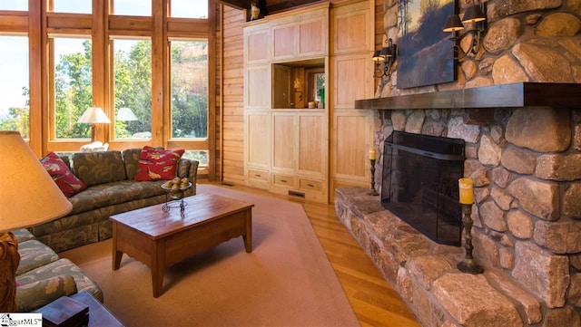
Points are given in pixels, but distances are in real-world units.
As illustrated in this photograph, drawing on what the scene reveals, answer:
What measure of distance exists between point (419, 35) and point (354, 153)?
195 cm

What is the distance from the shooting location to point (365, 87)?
4652 millimetres

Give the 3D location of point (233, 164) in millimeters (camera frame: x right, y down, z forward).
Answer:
(-1066, 17, 6590)

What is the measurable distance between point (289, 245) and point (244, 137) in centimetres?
308

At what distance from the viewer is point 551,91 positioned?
168 centimetres

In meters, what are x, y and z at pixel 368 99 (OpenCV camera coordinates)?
(0.92, -0.77, 4.18)

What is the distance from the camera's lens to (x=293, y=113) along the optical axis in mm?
5430

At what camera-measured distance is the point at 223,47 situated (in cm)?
649

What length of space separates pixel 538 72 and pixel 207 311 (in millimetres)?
2396

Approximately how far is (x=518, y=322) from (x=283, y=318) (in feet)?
4.28

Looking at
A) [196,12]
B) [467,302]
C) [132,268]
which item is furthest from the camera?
[196,12]

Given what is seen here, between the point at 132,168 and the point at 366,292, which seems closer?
the point at 366,292

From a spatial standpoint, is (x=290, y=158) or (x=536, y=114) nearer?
(x=536, y=114)

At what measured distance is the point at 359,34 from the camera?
15.2 feet

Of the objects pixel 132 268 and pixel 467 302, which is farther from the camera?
pixel 132 268

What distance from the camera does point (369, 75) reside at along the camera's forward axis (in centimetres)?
459

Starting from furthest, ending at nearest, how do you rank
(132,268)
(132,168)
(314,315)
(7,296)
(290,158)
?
(290,158) → (132,168) → (132,268) → (314,315) → (7,296)

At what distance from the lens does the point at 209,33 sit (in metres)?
6.54

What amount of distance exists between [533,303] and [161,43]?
21.4 feet

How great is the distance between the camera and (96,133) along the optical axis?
20.5 feet

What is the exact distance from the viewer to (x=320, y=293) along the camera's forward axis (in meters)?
2.54

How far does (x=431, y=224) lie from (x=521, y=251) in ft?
2.74

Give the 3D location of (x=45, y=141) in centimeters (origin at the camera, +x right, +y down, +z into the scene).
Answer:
(-429, -38, 614)
